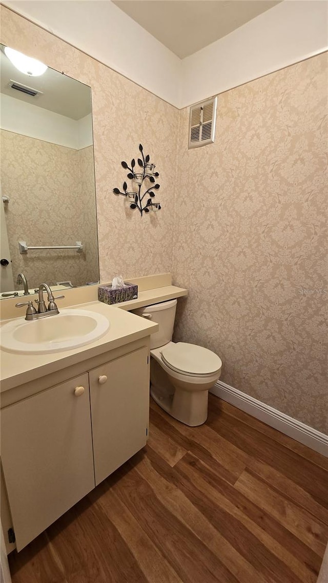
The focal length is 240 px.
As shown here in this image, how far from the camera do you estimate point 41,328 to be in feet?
3.67

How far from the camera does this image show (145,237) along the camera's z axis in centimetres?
175

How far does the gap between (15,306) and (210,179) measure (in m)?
1.43

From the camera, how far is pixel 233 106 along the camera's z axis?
1461 millimetres

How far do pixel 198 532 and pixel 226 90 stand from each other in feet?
7.71

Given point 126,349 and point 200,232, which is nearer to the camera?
point 126,349

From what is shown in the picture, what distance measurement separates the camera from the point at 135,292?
1.56 meters

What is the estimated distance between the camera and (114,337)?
38.8 inches

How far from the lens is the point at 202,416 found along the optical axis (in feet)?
5.15

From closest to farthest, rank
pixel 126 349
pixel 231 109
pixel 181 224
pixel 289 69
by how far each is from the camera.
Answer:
pixel 126 349 < pixel 289 69 < pixel 231 109 < pixel 181 224

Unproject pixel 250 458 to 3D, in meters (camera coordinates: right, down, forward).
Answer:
(0.50, 0.96, 1.36)

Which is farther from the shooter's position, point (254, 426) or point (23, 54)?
point (254, 426)

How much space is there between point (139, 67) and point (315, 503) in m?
2.58

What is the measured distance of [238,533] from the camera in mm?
1016

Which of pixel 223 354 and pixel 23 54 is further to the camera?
pixel 223 354

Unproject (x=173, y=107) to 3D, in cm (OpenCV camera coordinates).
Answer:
(7, -134, 173)

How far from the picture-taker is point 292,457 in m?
1.37

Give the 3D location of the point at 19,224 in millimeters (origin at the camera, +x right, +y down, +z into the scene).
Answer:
(-719, -335, 1176)

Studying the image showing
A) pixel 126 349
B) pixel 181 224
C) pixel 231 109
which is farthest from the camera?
pixel 181 224

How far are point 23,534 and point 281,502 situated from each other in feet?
3.66

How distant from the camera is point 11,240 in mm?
1159

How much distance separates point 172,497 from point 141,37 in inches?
101

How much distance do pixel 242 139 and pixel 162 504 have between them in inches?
79.8
